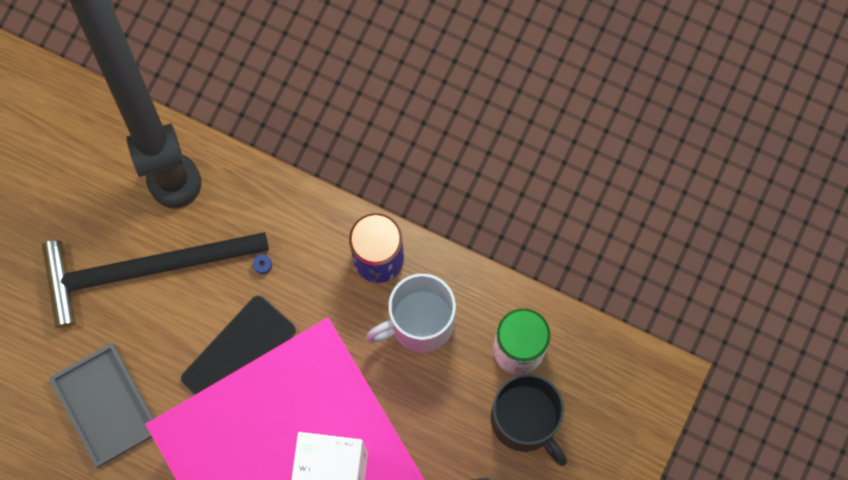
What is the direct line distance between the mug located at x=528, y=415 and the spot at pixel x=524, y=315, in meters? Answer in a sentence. The Euclidean distance from the mug located at x=528, y=415 to the spot at pixel x=524, y=315 measures 0.16 m.
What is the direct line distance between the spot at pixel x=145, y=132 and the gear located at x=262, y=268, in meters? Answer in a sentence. The Euclidean distance from the spot at pixel x=145, y=132 to the gear located at x=262, y=268 measures 0.28 m.
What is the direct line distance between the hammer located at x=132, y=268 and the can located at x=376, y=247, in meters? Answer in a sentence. The Euclidean distance from the hammer located at x=132, y=268 to the can located at x=376, y=247 measures 0.33 m.
